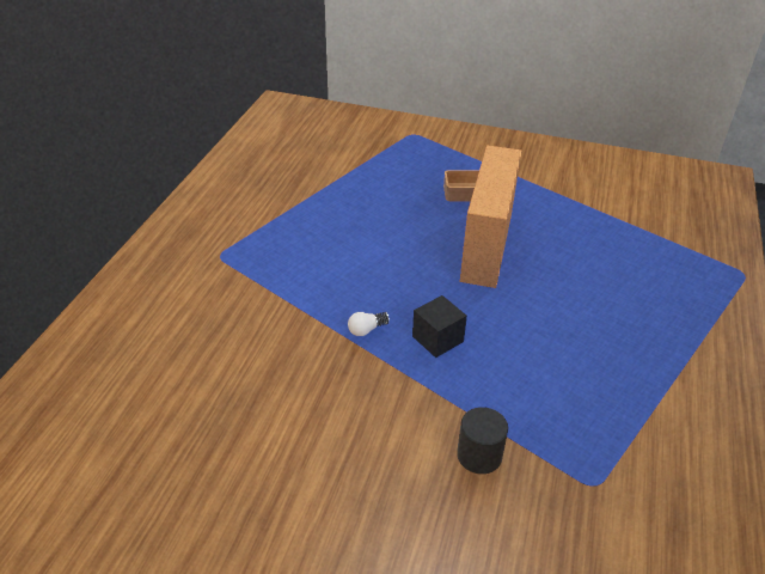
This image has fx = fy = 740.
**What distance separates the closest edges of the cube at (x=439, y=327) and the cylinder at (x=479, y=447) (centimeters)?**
9

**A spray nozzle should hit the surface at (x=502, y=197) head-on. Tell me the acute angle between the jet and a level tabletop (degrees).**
90

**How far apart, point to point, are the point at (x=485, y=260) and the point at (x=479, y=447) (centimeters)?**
21

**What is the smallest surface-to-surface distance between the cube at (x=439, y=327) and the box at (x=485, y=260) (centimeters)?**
6

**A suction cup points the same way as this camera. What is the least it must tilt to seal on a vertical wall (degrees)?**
41

